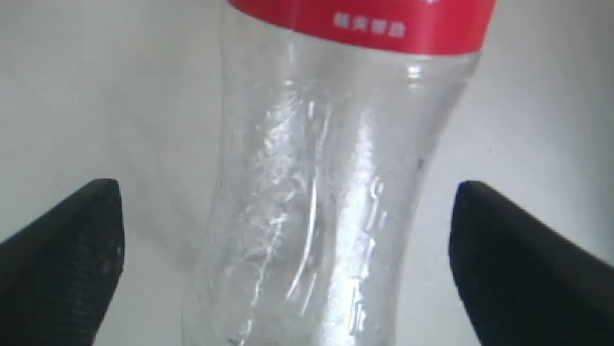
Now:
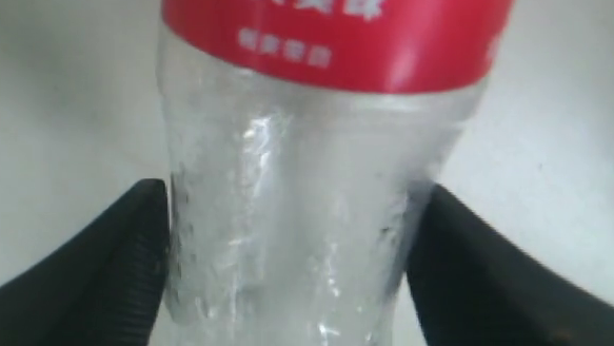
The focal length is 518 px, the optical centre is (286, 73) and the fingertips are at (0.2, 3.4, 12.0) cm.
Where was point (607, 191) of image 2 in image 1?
[548, 174]
